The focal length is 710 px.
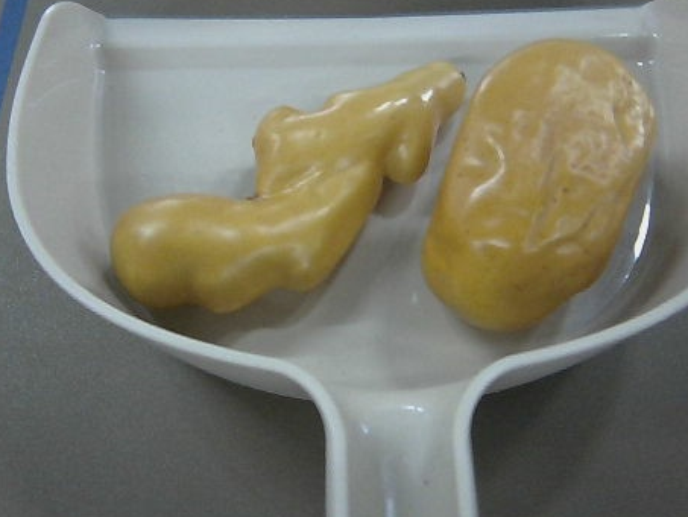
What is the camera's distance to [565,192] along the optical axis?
0.195 metres

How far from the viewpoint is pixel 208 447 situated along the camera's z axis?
22.2 centimetres

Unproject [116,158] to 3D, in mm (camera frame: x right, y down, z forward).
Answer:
(-84, -37, 260)

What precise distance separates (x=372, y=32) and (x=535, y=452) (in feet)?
0.537

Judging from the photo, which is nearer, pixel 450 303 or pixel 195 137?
pixel 450 303

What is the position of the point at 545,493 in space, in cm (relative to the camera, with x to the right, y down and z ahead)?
(6.1, 7.1, 21.4)

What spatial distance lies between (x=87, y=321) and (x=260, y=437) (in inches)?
2.86

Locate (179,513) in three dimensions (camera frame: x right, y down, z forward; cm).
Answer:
(-4.9, 7.6, 21.3)

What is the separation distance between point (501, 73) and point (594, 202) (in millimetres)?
49

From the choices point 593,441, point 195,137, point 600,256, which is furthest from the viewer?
point 195,137

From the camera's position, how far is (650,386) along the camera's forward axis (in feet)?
0.749

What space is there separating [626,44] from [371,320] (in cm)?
14.9

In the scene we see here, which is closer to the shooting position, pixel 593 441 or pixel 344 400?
pixel 344 400

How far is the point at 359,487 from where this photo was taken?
0.153 m

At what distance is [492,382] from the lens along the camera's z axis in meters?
0.177

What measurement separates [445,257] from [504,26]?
0.117m

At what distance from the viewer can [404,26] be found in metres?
0.274

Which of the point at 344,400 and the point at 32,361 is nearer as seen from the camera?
the point at 344,400

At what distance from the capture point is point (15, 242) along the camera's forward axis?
256 millimetres

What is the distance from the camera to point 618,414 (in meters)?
0.224

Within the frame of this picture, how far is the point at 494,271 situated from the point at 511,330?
2.7 cm

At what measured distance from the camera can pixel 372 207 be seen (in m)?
0.233

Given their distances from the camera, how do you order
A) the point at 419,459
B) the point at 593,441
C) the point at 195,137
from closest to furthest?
the point at 419,459, the point at 593,441, the point at 195,137
